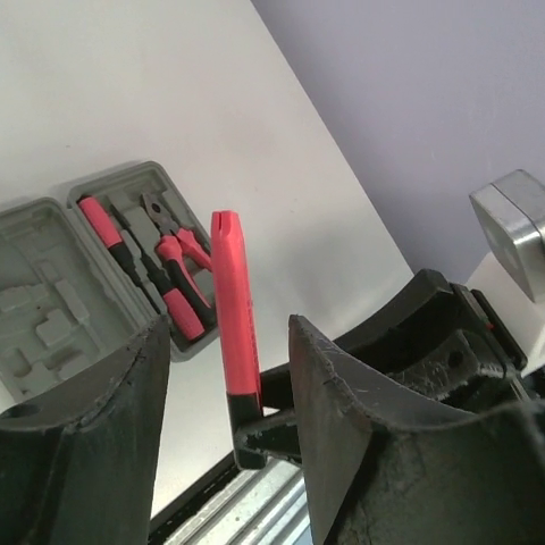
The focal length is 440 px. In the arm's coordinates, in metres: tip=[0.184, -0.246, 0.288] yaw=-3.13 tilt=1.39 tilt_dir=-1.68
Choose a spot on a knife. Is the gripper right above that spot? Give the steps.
Knife: at (234, 308)
Spot straight below the gripper: (42, 428)
Error right in the picture ≈ 0.018 m
Error up in the picture ≈ 0.021 m
Picture right, in the arm's axes = (cos(yaw), sin(yaw)) = (cos(-3.13), sin(-3.13)) = (-1.000, -0.012)
Picture up, in the arm's axes = (-sin(yaw), cos(yaw)) = (0.012, -1.000)
Move = error right × picture right + error up × picture up = 0.018 × (-1.000, -0.012) + 0.021 × (0.012, -1.000) = (-0.018, -0.021) m
New position = tip + move = (0.184, -0.246) + (-0.018, -0.021) = (0.166, -0.267) m
Distance to move = √((-0.018)² + (-0.021)²) = 0.028 m
Lined up (within 0.02 m)? 0.028 ≥ 0.02, so no
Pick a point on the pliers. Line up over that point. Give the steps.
Pliers: at (173, 237)
Spot straight below the gripper: (42, 428)
Error right in the picture ≈ 0.090 m
Error up in the picture ≈ 0.197 m
Picture right, in the arm's axes = (cos(yaw), sin(yaw)) = (cos(-3.13), sin(-3.13)) = (-1.000, -0.012)
Picture up, in the arm's axes = (-sin(yaw), cos(yaw)) = (0.012, -1.000)
Move = error right × picture right + error up × picture up = 0.090 × (-1.000, -0.012) + 0.197 × (0.012, -1.000) = (-0.088, -0.198) m
New position = tip + move = (0.184, -0.246) + (-0.088, -0.198) = (0.096, -0.444) m
Distance to move = √((-0.088)² + (-0.198)²) = 0.217 m
Lined up before moving (within 0.02 m)? 0.217 ≥ 0.02, so no
